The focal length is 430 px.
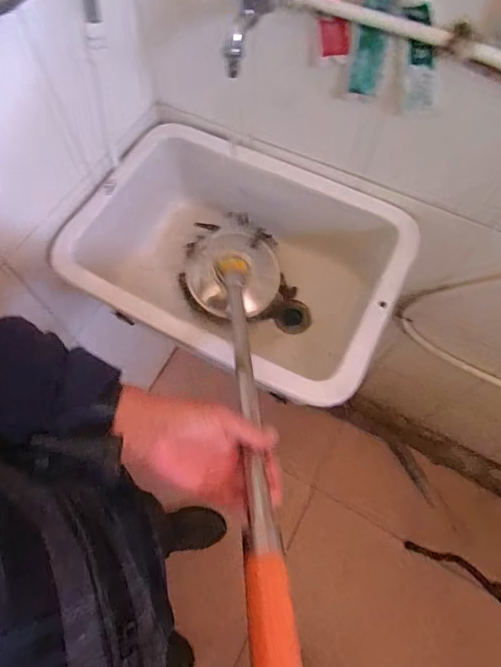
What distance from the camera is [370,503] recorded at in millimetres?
1329

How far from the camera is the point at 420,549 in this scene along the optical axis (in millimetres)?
1244

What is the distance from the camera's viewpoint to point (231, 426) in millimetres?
408

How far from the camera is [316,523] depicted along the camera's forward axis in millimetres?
1337

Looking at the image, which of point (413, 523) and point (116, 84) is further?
point (413, 523)

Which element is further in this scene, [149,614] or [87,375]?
[149,614]

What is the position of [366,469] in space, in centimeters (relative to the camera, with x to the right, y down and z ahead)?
(34.5, 40.1, 136.5)

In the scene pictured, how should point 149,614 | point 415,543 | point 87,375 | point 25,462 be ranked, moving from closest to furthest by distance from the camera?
1. point 25,462
2. point 87,375
3. point 149,614
4. point 415,543

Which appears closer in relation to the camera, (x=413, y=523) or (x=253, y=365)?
(x=253, y=365)

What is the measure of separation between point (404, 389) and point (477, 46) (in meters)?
0.934

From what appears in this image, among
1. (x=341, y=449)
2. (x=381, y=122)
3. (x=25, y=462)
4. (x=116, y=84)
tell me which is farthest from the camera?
(x=341, y=449)

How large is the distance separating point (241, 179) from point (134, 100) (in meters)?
0.240

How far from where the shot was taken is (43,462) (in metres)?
0.321

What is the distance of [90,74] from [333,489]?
1.241 metres

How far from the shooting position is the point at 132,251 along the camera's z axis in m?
0.884

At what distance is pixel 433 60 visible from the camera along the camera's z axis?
48.8cm

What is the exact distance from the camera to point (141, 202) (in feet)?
2.736

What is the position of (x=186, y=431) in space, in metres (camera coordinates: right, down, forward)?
(-0.058, 0.086, 0.393)

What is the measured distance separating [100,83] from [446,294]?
69.3 cm

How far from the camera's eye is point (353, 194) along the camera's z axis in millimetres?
710

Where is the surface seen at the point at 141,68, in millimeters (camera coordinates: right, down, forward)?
(-191, -465, 712)

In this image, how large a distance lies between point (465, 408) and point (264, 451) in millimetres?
971

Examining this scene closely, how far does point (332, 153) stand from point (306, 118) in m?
0.070
